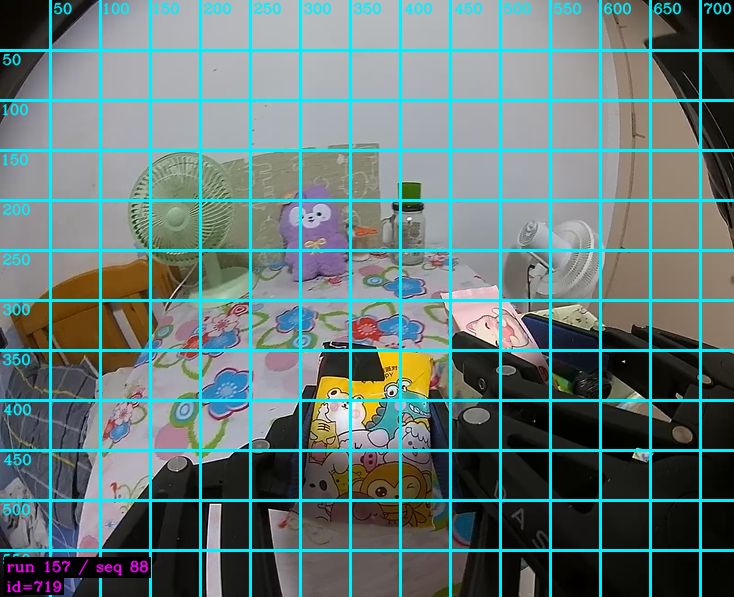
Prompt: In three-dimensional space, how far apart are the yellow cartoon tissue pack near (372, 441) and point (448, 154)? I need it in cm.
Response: Around 76.6 centimetres.

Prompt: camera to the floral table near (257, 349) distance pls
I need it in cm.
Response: Around 40.8 centimetres.

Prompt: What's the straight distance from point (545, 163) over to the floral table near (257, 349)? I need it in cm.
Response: Around 99.0 centimetres.

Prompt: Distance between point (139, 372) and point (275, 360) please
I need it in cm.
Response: Around 26.3 centimetres.

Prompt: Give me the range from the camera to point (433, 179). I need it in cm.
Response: Around 67.8 centimetres.

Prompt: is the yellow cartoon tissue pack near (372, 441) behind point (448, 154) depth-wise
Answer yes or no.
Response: No.

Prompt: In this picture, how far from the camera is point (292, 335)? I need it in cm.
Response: Around 43.4 centimetres.

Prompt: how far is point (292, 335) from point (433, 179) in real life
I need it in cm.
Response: Around 55.2 centimetres.

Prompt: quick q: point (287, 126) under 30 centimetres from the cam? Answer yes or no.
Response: No.

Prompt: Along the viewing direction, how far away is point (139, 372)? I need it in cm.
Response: Around 36.0 centimetres.

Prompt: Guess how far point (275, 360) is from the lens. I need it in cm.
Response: Around 38.6 centimetres.

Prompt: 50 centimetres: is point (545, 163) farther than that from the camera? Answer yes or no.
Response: Yes.

